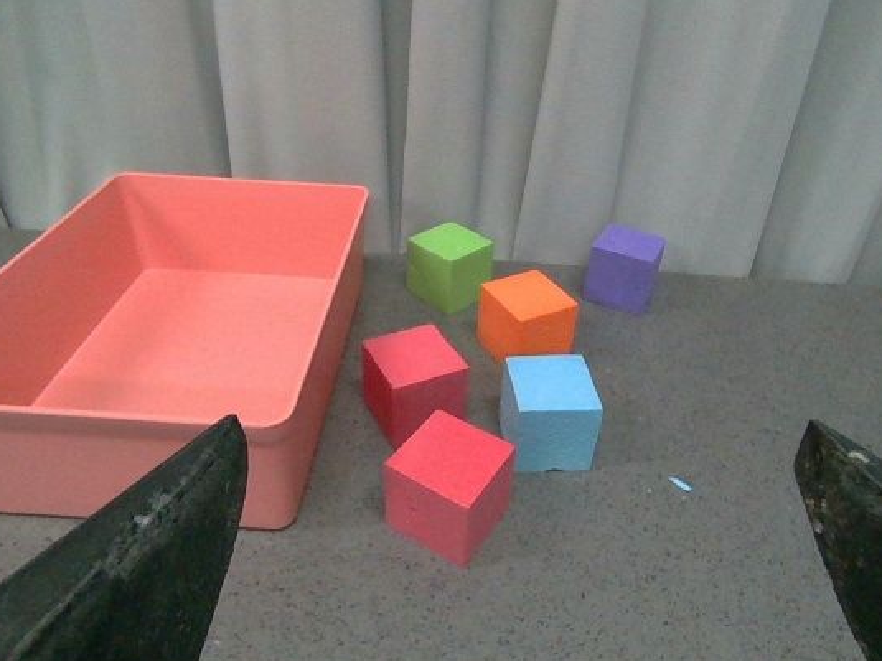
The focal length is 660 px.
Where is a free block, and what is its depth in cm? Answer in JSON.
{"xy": [447, 480], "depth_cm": 38.6}
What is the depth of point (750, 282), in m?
0.731
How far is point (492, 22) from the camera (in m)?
0.609
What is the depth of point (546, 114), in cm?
62.7
